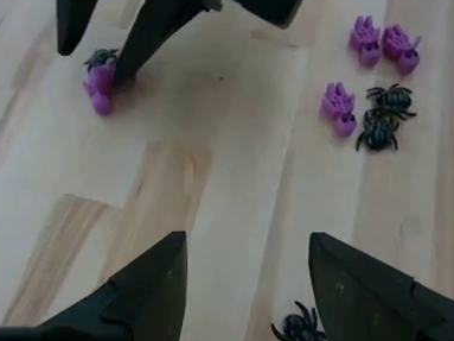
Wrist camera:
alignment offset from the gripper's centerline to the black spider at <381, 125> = right by 93 mm, up by 7 mm
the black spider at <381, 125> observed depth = 238 mm
